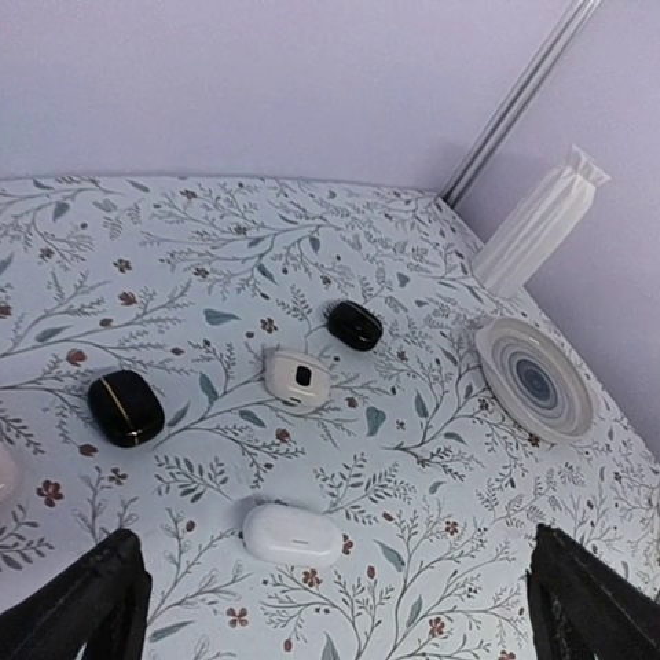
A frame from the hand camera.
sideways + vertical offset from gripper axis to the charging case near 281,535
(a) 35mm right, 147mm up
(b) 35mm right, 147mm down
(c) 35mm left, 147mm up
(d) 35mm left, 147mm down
d
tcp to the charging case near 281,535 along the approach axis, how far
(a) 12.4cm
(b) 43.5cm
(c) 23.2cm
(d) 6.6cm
a
